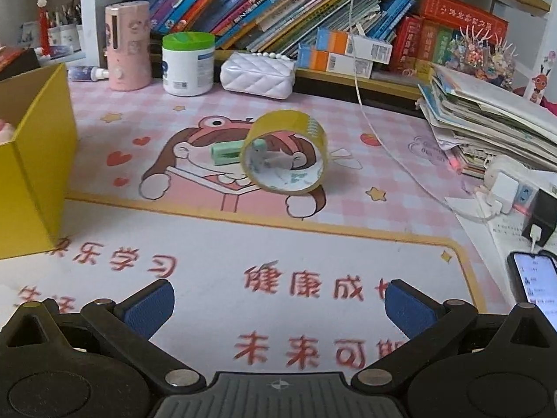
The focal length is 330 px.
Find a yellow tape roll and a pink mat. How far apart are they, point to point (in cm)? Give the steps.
Yellow tape roll: at (285, 152), depth ≈ 41.9 cm
Pink mat: at (219, 255), depth ≈ 28.0 cm
Difference across the image ≈ 12.6 cm
Depth difference = 41.9 - 28.0 = 13.9 cm
Straight-line distance = √(difference across the image² + depth difference²) = √(12.6² + 13.9²) = 18.8 cm
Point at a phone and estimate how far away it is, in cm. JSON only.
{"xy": [546, 304], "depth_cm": 23.3}
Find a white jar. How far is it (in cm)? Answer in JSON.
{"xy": [187, 64], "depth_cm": 48.2}
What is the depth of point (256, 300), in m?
0.25
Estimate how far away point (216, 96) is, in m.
0.53
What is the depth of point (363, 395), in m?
0.05
